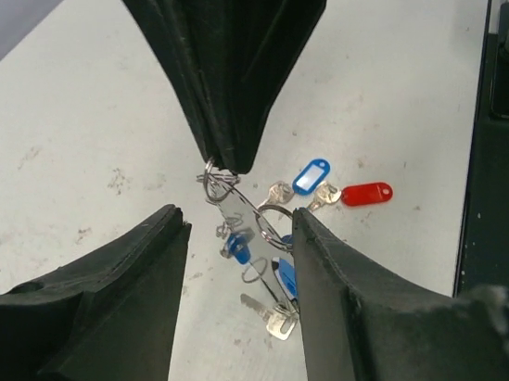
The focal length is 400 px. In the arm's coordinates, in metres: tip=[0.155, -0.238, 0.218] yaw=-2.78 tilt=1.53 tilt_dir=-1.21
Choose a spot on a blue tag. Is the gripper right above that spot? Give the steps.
Blue tag: at (313, 174)
Going straight down, the gripper lands at: (289, 348)
Gap right in the picture: about 0.034 m
Gap up in the picture: about 0.163 m
Picture right, in the arm's axes = (cos(yaw), sin(yaw)) = (cos(-2.78), sin(-2.78)) = (-0.935, -0.354)
Picture up, in the arm's axes = (-sin(yaw), cos(yaw)) = (0.354, -0.935)
Move = gap right * picture right + gap up * picture up = 0.034 * (-0.935, -0.354) + 0.163 * (0.354, -0.935) = (0.026, -0.164) m
New position = tip + move = (0.155, -0.238) + (0.026, -0.164) = (0.181, -0.402) m
Distance to move = sqrt(0.026^2 + (-0.164)^2) = 0.166 m
Lined up (within 0.02 m)? 0.166 >= 0.02, so no
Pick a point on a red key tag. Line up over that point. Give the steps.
Red key tag: at (371, 193)
Going straight down, the gripper lands at: (289, 348)
Gap right in the picture: about 0.085 m
Gap up in the picture: about 0.135 m
Picture right, in the arm's axes = (cos(yaw), sin(yaw)) = (cos(-2.78), sin(-2.78)) = (-0.935, -0.354)
Picture up, in the arm's axes = (-sin(yaw), cos(yaw)) = (0.354, -0.935)
Move = gap right * picture right + gap up * picture up = 0.085 * (-0.935, -0.354) + 0.135 * (0.354, -0.935) = (-0.032, -0.156) m
New position = tip + move = (0.155, -0.238) + (-0.032, -0.156) = (0.123, -0.394) m
Distance to move = sqrt((-0.032)^2 + (-0.156)^2) = 0.159 m
Lined up before the move (within 0.02 m)? 0.159 >= 0.02, so no
